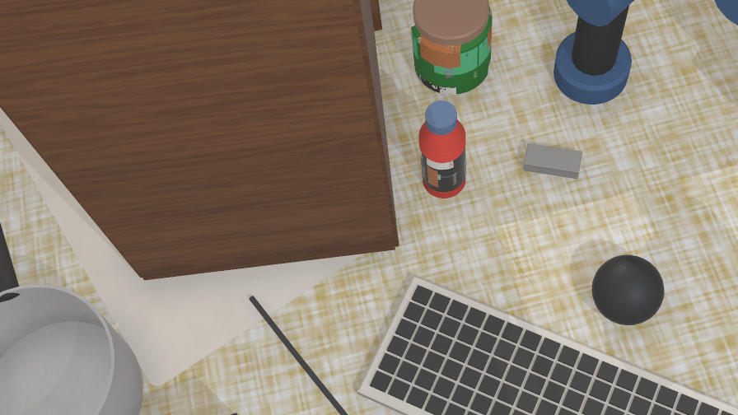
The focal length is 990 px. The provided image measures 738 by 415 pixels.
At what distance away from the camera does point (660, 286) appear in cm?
91.4

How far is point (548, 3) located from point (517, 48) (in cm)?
7.0

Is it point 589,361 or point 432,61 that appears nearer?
point 589,361

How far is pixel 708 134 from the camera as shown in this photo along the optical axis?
40.75 inches

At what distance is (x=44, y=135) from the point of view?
751 millimetres

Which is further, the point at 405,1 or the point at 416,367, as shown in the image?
the point at 405,1

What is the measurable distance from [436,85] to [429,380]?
32.6 centimetres

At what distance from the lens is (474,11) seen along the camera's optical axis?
3.281 feet

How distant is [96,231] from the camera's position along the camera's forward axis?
105.1 centimetres

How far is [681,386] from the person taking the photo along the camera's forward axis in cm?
91.1

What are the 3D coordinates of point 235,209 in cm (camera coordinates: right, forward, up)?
(-12.1, 89.4, -0.2)

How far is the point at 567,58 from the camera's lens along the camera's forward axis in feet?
3.446

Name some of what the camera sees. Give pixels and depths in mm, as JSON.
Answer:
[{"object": "bottle", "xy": [442, 151], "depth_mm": 943}, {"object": "block", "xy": [553, 160], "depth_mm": 1020}, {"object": "jar", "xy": [451, 44], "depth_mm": 997}, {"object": "ball", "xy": [628, 290], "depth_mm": 903}]

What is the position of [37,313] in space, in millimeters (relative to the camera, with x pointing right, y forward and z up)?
(-329, 977, -105)

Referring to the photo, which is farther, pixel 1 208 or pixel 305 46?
pixel 1 208

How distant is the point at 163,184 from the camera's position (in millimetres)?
838

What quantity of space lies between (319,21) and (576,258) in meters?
0.447

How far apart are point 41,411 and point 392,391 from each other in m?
0.346
